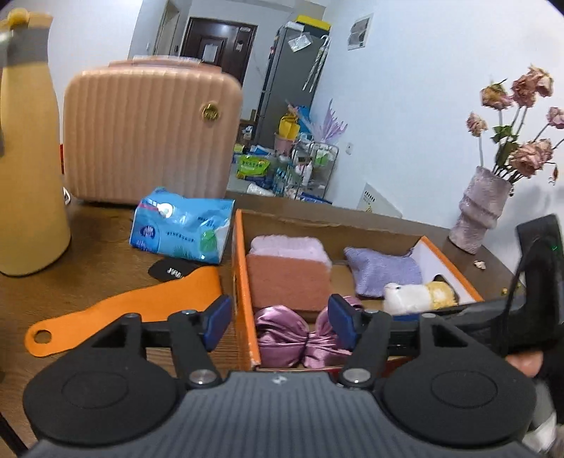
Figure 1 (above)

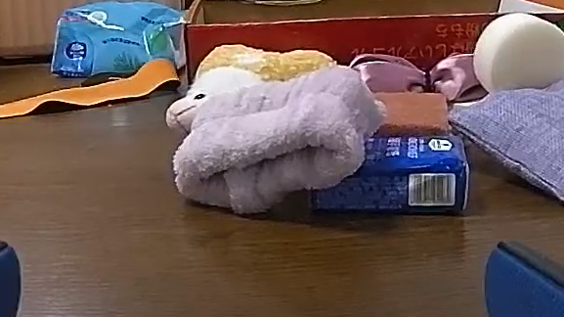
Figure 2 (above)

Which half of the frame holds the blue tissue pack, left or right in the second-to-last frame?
left

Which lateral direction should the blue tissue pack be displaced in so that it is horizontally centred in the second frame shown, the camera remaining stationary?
left

